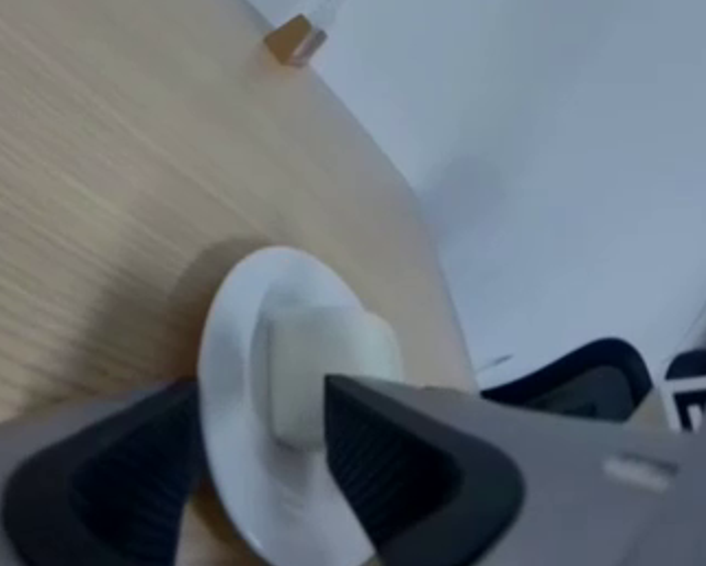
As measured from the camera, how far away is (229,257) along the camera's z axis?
6.15 inches

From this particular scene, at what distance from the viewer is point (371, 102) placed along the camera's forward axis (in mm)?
534

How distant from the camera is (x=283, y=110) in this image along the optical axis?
288 millimetres

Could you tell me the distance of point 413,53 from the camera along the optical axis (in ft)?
1.557

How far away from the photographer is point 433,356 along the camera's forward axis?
14.61 inches

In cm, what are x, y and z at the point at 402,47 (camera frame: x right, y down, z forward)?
(10.1, -36.6, 46.4)

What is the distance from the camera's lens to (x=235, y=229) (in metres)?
0.167

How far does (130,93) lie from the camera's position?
126 millimetres

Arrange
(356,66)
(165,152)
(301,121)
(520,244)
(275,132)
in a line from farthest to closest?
1. (520,244)
2. (356,66)
3. (301,121)
4. (275,132)
5. (165,152)

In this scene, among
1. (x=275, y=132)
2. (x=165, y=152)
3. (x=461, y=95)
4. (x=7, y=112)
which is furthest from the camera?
(x=461, y=95)

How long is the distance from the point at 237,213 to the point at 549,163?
779mm

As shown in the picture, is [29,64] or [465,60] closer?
[29,64]

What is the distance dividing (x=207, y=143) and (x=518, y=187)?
2.520ft

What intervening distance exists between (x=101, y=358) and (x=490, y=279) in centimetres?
108.2

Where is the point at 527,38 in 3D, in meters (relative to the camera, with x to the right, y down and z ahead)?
(0.330, -0.392, 0.481)

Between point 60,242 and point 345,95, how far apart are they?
538mm

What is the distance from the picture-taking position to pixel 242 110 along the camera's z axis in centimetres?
22.1

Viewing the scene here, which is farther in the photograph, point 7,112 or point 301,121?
point 301,121

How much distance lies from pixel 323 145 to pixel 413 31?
29.6cm

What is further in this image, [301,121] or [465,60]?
[465,60]

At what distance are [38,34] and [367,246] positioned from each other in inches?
11.97

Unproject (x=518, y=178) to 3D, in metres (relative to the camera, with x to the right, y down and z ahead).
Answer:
(0.384, -0.219, 0.737)

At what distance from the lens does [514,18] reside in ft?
1.474
